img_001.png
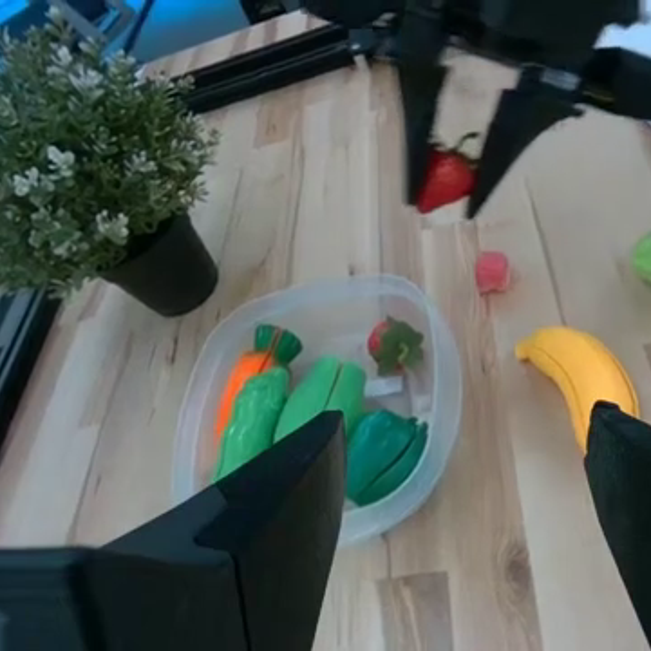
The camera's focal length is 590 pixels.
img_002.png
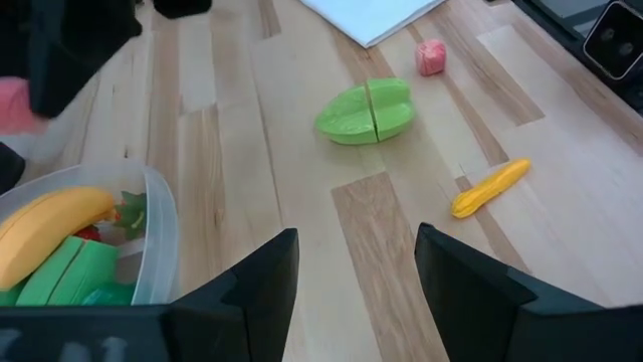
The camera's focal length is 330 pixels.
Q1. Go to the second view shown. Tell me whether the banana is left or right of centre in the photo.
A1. left

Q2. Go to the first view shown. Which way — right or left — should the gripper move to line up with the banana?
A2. right

